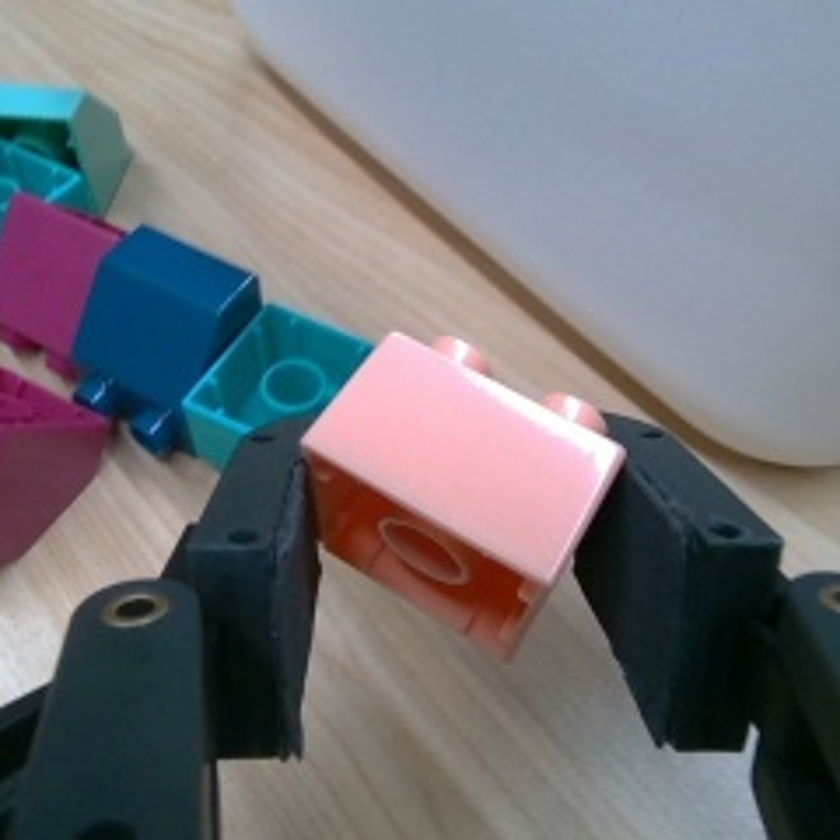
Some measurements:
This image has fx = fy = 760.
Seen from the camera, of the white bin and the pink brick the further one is the white bin.
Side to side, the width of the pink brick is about thirty-one millimetres.
